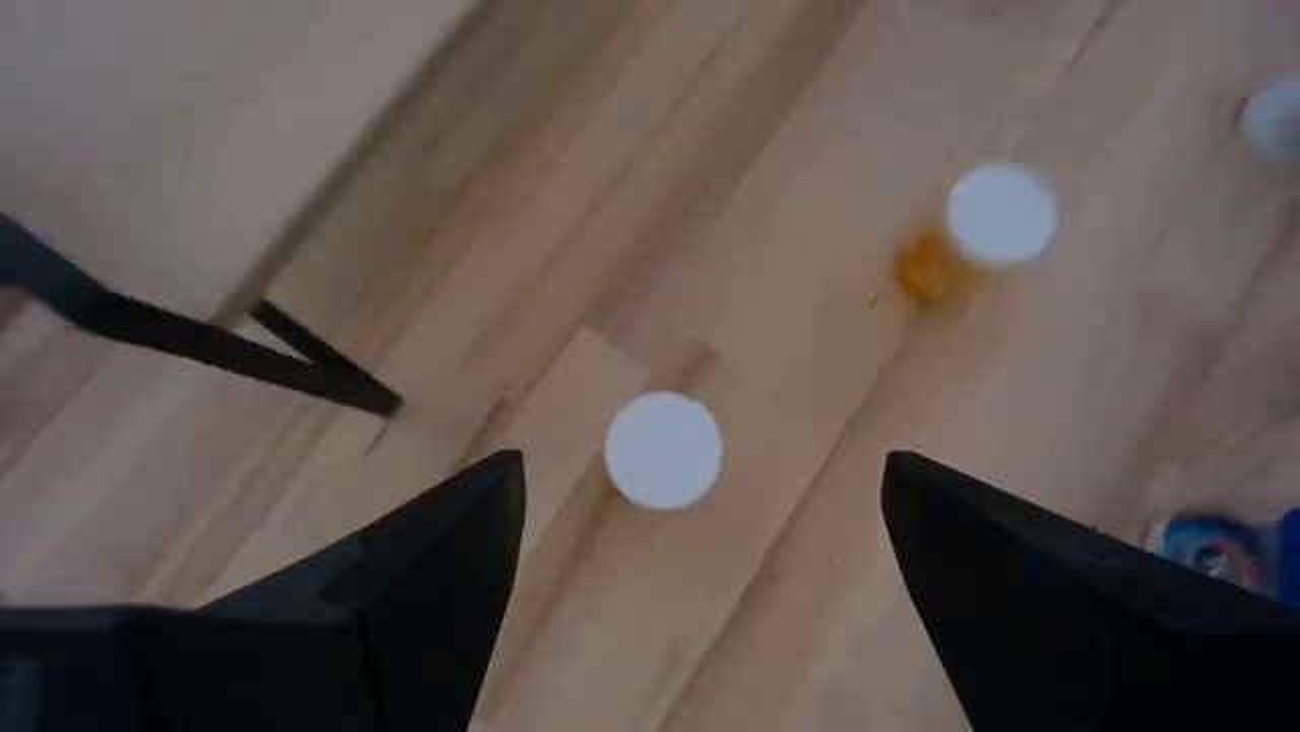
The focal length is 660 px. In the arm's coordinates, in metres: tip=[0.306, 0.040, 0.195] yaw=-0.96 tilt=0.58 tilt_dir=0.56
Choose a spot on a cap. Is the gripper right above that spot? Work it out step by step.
Cap: pixel (665, 448)
Where the gripper would land: (672, 510)
Offset right in the picture: about -0.003 m
Offset up in the picture: about 0.023 m
Picture right, in the arm's axes = (cos(yaw), sin(yaw)) = (cos(-0.96), sin(-0.96)) = (0.574, -0.819)
Picture up, in the arm's axes = (-sin(yaw), cos(yaw)) = (0.819, 0.574)
Move = offset right * picture right + offset up * picture up = -0.003 * (0.574, -0.819) + 0.023 * (0.819, 0.574) = (0.017, 0.016) m
Target = tip + move = (0.306, 0.040) + (0.017, 0.016) = (0.323, 0.056) m
Length of the move = sqrt(0.017^2 + 0.016^2) = 0.023 m
Lined up (within 0.02 m)? 0.023 >= 0.02, so no
